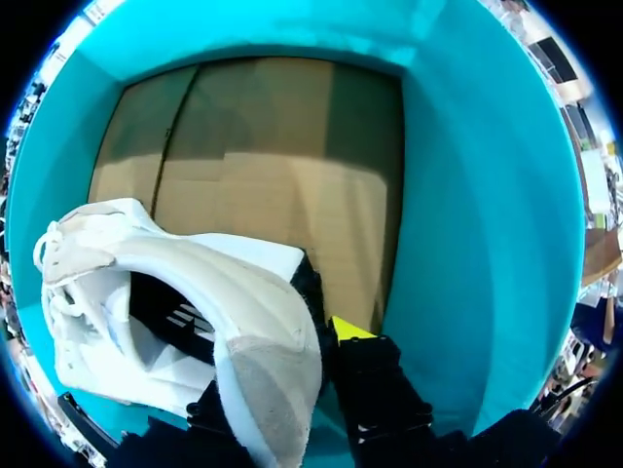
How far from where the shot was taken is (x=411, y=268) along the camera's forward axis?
124 mm

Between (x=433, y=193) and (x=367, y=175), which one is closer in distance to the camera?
(x=433, y=193)

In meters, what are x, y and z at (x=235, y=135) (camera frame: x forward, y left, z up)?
(0.147, 0.062, 0.086)

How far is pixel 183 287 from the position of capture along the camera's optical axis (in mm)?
61

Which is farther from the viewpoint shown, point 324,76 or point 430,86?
point 324,76

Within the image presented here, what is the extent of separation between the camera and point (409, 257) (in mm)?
130

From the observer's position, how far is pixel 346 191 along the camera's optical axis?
0.15 m

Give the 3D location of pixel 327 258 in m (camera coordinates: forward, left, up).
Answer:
(0.148, -0.013, -0.014)

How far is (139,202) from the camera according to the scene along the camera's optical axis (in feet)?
0.46

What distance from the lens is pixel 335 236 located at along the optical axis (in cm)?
14.9

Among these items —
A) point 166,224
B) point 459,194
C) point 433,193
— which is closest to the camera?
point 459,194

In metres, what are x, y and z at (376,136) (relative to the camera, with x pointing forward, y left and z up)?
(0.152, -0.056, 0.085)

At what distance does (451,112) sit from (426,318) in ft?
0.39

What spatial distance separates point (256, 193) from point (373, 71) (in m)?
0.17

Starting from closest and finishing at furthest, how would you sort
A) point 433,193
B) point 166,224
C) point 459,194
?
point 459,194
point 433,193
point 166,224

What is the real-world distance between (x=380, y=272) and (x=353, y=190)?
0.07 m

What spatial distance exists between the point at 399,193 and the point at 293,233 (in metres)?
0.09

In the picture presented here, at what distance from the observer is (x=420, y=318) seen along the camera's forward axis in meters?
0.10

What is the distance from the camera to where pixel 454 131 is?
0.270ft

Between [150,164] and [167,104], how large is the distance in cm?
7.0

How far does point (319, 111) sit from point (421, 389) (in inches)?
8.23

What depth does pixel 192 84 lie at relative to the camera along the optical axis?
0.14m
